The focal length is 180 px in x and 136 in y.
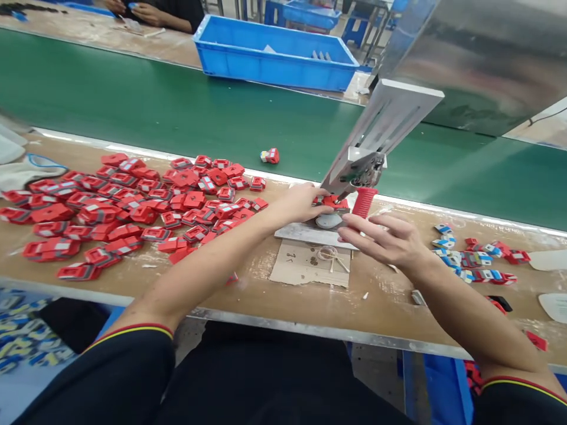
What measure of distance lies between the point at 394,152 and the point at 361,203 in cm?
95.3

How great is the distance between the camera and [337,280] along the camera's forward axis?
363mm

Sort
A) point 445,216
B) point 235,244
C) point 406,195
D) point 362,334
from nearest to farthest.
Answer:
point 235,244 < point 362,334 < point 445,216 < point 406,195

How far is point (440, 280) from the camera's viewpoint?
23.6cm

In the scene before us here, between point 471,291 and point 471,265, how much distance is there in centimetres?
25.5

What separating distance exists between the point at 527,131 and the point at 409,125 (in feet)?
4.21

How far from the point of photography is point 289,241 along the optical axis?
40.3 cm

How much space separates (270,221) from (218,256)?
0.09 meters

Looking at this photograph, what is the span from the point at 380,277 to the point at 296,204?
0.29 m

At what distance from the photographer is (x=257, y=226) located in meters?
0.26

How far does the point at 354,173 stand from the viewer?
0.910ft

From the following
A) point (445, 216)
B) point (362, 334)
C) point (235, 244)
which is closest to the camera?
point (235, 244)

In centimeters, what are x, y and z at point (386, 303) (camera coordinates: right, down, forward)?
(20.5, 24.0, 35.4)

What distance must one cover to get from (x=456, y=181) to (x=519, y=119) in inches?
17.86

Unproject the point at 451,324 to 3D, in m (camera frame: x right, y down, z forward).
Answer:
(0.236, 0.209, 0.245)

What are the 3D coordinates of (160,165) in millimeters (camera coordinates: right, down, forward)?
(-314, -162, 495)

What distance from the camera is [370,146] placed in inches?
10.50

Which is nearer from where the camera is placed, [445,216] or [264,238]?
[264,238]

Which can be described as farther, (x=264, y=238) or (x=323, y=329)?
(x=323, y=329)

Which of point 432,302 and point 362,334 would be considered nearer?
point 432,302

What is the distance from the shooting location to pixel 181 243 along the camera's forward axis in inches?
13.92

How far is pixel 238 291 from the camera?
0.34 m

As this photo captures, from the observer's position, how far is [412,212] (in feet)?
1.56
